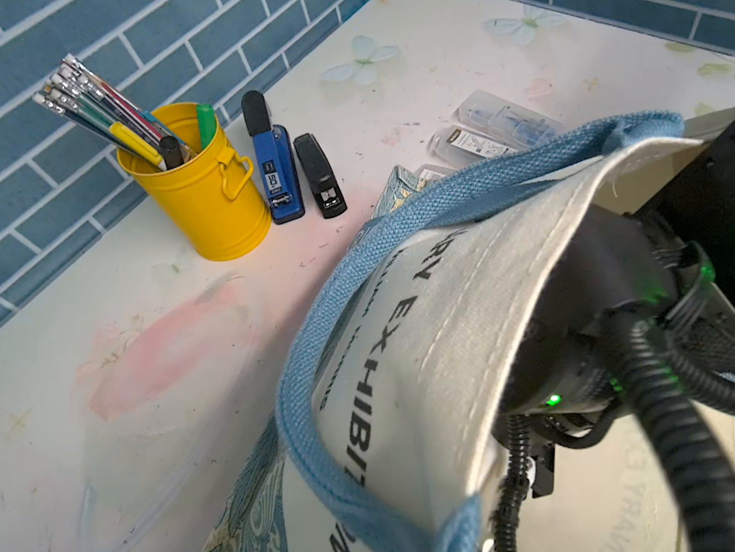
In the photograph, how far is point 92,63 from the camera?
21.29 inches

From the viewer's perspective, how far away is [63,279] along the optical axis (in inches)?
21.79

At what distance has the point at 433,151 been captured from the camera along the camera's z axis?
533 millimetres

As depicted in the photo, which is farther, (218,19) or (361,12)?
(361,12)

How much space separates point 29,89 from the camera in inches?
20.28

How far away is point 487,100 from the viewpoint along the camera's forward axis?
22.25 inches

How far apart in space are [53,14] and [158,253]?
226mm

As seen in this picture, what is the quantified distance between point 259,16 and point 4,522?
59.4 centimetres

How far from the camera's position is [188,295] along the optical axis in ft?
1.64

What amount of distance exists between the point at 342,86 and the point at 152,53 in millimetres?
219

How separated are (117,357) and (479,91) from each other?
1.654 ft

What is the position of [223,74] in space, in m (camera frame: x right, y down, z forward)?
(-0.180, -0.244, 0.643)

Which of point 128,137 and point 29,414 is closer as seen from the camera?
point 128,137

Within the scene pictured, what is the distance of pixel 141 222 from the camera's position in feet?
1.89

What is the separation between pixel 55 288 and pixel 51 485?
0.706 feet

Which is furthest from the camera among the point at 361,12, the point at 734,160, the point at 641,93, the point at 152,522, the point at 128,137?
the point at 361,12

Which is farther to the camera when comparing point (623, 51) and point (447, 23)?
point (447, 23)

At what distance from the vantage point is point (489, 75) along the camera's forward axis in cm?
59.3

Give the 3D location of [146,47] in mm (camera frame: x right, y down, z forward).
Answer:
(-240, -237, 570)

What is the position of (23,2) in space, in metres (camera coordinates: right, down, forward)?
(-0.307, -0.233, 0.490)

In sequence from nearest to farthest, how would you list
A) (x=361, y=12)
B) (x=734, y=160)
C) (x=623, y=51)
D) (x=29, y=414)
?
(x=734, y=160) → (x=29, y=414) → (x=623, y=51) → (x=361, y=12)

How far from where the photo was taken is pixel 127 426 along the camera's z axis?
43.0 centimetres
